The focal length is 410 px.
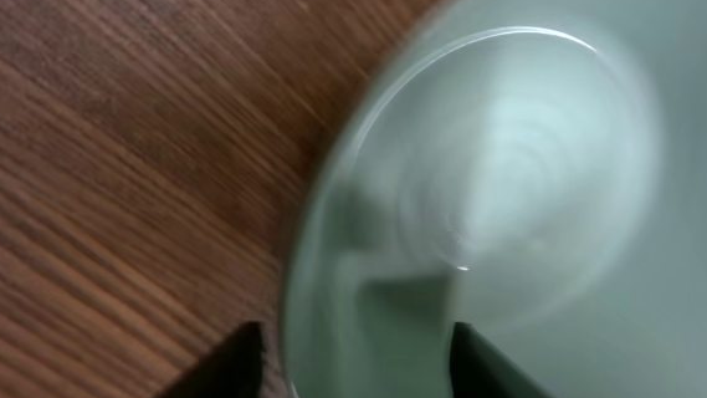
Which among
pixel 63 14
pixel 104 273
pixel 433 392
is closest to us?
pixel 63 14

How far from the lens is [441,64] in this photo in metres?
0.095

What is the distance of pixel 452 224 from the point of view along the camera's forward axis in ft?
0.369

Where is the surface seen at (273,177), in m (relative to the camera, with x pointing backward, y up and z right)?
(-0.100, 0.005, -0.020)

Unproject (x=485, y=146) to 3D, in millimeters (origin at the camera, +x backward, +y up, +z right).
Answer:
(-104, 14, 34)

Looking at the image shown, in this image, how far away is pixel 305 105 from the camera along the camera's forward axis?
9.4cm

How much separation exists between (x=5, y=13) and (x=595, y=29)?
128mm

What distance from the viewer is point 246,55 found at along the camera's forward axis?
88 mm

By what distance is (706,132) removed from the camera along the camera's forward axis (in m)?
0.115

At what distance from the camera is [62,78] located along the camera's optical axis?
0.085m

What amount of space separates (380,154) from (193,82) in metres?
0.046

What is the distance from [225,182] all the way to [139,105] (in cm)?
2.5

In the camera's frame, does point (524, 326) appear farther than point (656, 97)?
Yes

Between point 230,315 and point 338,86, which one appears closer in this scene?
point 338,86

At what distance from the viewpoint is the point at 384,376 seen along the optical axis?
4.96 inches

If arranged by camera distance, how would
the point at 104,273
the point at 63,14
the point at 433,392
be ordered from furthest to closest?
the point at 433,392
the point at 104,273
the point at 63,14

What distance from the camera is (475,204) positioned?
0.111 meters

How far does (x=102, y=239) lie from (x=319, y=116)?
2.45 inches

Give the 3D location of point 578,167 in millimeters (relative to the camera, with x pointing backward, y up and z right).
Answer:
(-111, 9, 63)

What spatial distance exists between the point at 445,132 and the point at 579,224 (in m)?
0.054

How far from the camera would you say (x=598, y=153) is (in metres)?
0.111

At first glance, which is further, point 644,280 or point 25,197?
point 644,280
